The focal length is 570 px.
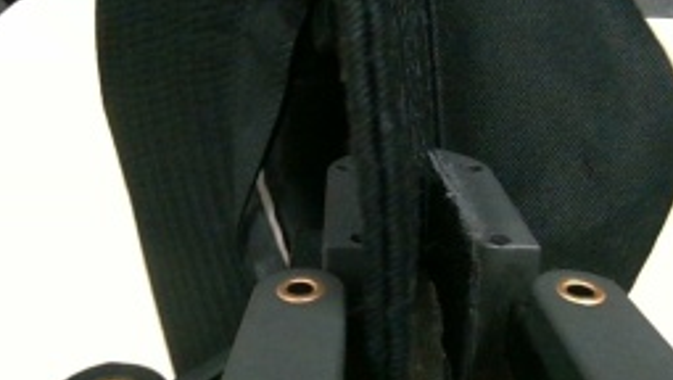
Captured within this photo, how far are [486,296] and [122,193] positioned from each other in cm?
31.3

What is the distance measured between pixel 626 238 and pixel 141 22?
14.5cm

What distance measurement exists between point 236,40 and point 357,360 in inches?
2.34

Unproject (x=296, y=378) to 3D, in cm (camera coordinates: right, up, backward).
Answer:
(-0.4, -1.9, -5.9)

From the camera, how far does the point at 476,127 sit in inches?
6.51

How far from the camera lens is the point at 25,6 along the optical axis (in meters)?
0.531

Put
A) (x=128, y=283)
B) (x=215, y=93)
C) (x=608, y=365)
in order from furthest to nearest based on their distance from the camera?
(x=128, y=283) → (x=215, y=93) → (x=608, y=365)

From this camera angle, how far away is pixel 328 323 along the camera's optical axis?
0.068 m

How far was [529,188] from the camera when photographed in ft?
0.542

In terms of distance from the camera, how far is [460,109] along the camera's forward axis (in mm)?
165

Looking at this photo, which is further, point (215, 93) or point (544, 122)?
point (544, 122)

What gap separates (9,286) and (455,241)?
307 millimetres

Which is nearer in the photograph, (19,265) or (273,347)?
(273,347)

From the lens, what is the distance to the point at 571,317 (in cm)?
6.6

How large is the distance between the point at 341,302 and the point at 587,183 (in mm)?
120

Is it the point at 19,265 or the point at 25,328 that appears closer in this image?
the point at 25,328

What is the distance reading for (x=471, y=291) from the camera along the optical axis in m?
0.075

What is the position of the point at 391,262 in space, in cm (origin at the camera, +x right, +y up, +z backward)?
(0.7, -1.0, -7.6)

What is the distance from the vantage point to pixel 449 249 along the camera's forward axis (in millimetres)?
84

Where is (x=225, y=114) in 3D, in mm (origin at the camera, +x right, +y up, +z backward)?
(-21, 14, -108)

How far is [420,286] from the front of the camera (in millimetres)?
90

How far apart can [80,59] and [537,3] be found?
393 millimetres

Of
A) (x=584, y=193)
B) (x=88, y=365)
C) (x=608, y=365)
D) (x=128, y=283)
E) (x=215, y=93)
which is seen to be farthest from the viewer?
(x=128, y=283)
